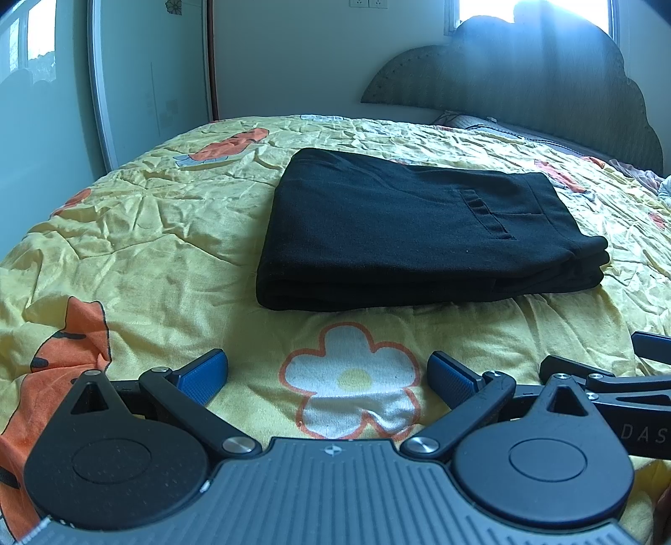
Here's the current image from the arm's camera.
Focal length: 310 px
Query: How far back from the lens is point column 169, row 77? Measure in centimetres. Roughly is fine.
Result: Around 92 cm.
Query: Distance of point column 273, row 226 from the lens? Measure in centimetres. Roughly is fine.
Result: 19 cm.
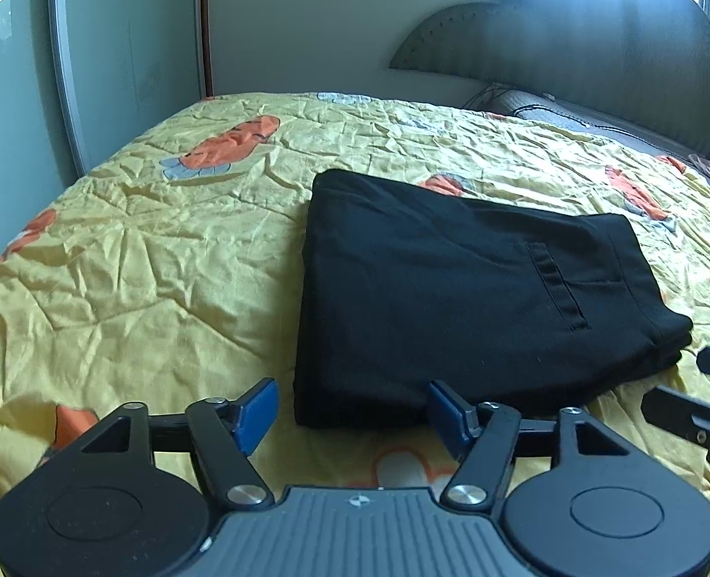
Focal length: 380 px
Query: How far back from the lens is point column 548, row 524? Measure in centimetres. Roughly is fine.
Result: Around 5 cm.
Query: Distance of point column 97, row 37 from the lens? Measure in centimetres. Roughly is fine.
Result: 62 cm.
